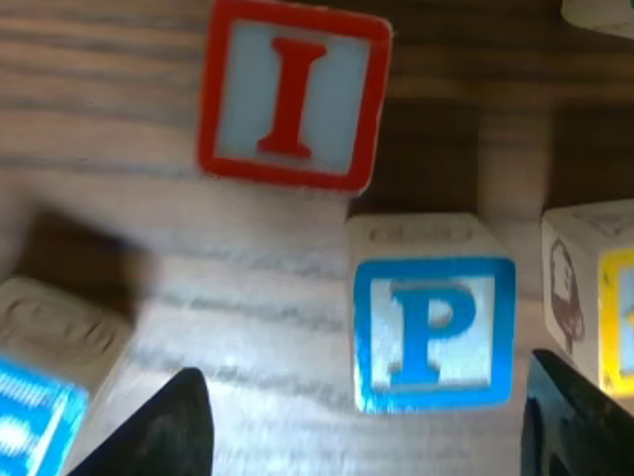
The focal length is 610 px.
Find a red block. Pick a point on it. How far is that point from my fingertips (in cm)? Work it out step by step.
Where the fingertips would meet: at (350, 417), depth ≈ 9.5 cm
Red block: at (296, 55), depth ≈ 10.0 cm
Forward = object depth - fingertip depth = 10.0 - 9.5 = 0.5 cm
Right of the fingertips ≈ -0.9 cm
Down from the fingertips ≈ -5.7 cm
Distance = √(forward² + right² + down²) = √(0.5² + (-0.9)² + (-5.7)²) = 5.8 cm
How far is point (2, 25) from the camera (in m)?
0.126
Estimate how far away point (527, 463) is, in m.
0.098
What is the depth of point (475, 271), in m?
0.110
